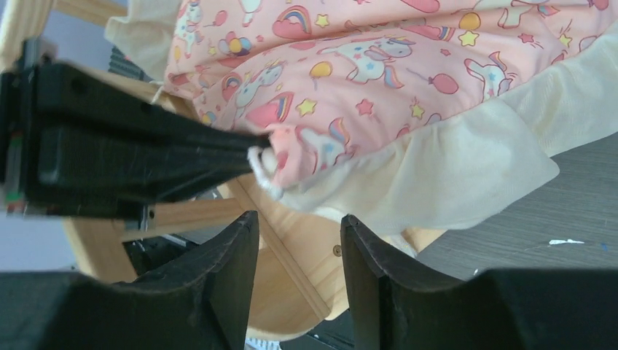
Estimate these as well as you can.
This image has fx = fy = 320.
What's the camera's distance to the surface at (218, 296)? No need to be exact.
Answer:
8 centimeters
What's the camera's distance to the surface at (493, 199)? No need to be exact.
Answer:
18 centimeters
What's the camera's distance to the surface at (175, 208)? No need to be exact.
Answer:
30 centimeters
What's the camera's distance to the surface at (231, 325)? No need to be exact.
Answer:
9 centimeters
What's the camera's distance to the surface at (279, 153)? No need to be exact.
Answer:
17 centimeters
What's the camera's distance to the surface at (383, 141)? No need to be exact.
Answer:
17 centimeters
